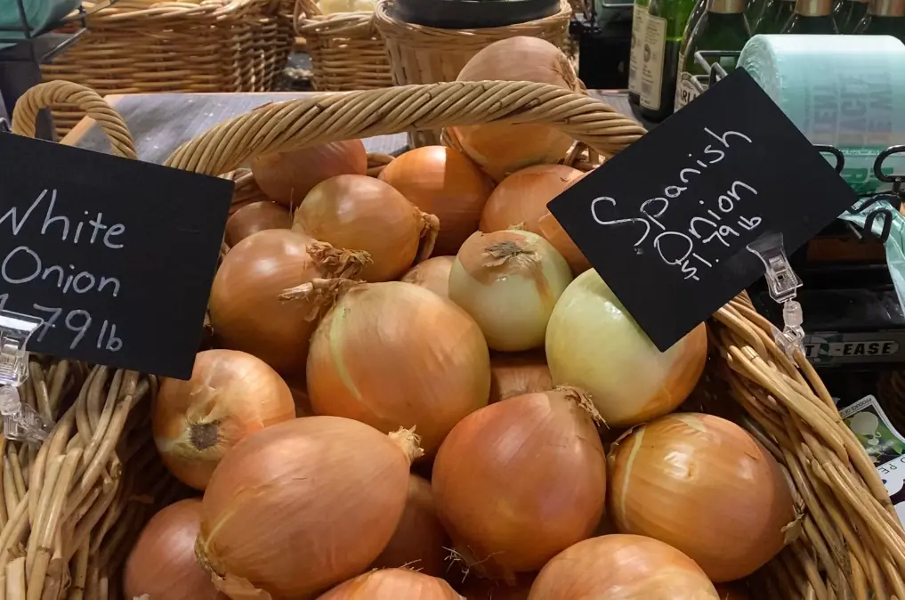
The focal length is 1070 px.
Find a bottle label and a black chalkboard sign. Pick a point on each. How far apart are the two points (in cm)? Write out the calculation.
Bottle label: pixel (652, 62), depth ≈ 116.0 cm
Black chalkboard sign: pixel (700, 207), depth ≈ 65.6 cm
Difference across the image ≈ 21.0 cm
Depth difference = 116.0 - 65.6 = 50.4 cm
Straight-line distance = sqrt(difference across the image^2 + depth difference^2) = sqrt(21.0^2 + 50.4^2) = 54.6 cm
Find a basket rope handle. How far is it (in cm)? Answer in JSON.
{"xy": [404, 117], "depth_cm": 71.2}
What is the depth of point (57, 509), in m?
0.56
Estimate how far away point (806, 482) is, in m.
0.62
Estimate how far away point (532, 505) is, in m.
0.59
